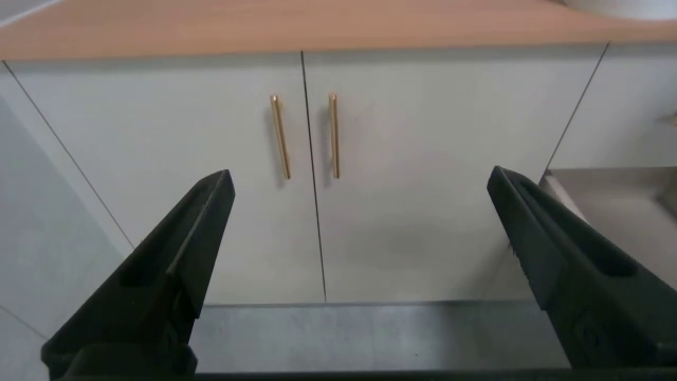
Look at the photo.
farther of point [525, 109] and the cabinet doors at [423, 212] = cabinet doors at [423, 212]
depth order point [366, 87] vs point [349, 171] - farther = point [349, 171]
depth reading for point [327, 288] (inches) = 32.3
